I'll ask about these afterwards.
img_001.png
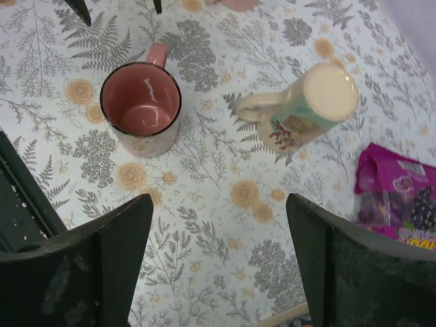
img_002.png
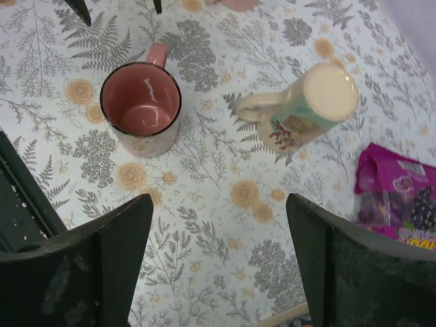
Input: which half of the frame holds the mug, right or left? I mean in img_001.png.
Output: right
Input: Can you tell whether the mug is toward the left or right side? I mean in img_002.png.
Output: right
